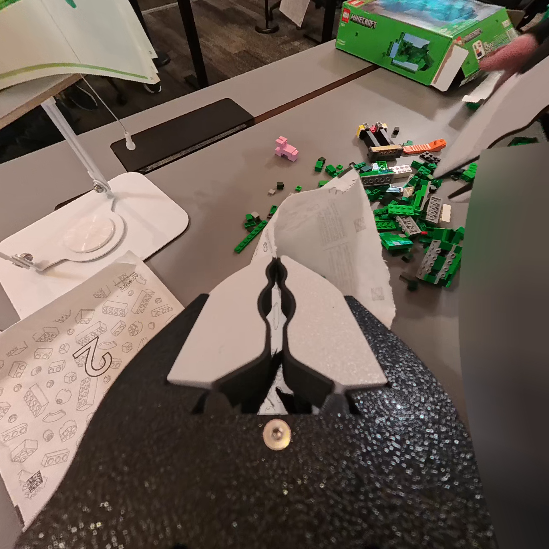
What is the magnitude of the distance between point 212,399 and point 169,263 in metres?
0.28

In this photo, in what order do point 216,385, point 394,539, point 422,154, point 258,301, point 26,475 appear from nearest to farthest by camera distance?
point 394,539 < point 216,385 < point 258,301 < point 26,475 < point 422,154

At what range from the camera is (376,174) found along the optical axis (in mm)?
345

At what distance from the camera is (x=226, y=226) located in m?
0.33

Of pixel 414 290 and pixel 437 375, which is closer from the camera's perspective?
pixel 437 375

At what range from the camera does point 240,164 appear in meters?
0.39

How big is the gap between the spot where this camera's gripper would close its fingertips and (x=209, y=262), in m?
0.18

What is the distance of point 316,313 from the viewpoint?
0.09 meters

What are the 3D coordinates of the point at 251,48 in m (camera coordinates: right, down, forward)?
(-0.218, -2.141, 2.182)

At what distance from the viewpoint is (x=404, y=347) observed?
74 millimetres

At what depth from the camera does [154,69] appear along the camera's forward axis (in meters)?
0.26

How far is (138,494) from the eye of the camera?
41mm

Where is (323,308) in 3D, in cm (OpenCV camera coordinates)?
(1.9, 1.3, 9.0)

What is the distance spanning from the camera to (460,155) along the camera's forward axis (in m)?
0.14

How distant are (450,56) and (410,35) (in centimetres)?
9.5

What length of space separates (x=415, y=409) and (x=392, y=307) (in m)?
0.12

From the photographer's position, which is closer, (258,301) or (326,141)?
(258,301)

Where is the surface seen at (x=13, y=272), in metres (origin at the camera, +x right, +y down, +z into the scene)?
(-0.332, -0.003, 0.293)

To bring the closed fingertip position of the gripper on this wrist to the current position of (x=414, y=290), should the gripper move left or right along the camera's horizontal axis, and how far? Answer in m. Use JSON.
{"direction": "right", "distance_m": 0.169}

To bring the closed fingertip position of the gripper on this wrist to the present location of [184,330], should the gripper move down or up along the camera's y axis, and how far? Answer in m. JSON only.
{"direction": "down", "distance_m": 0.028}

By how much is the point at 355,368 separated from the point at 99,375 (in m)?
0.28

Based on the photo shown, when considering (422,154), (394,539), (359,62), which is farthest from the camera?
(359,62)

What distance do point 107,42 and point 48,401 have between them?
0.34 m

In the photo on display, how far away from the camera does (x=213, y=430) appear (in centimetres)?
5.0

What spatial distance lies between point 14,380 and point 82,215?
21.8cm

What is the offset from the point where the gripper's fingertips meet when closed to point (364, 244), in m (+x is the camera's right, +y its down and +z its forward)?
(0.057, -0.010, 0.004)

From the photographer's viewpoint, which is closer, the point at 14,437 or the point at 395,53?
the point at 14,437
